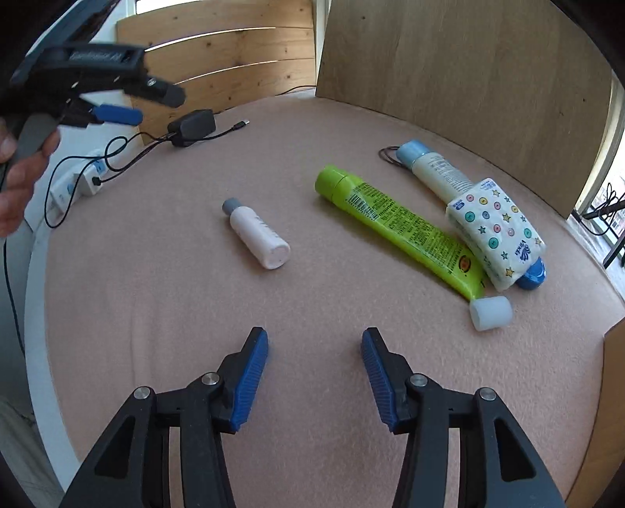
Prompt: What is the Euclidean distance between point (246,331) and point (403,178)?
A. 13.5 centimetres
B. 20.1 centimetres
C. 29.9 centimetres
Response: B. 20.1 centimetres

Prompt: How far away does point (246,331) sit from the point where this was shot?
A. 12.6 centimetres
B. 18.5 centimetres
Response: A. 12.6 centimetres

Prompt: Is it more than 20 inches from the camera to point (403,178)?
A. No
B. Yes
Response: A. No

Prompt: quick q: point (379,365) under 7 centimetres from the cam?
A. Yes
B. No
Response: B. No

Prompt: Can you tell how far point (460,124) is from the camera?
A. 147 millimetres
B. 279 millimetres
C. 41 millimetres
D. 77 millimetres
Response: B. 279 millimetres

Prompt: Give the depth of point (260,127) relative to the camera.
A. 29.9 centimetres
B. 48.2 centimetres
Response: A. 29.9 centimetres

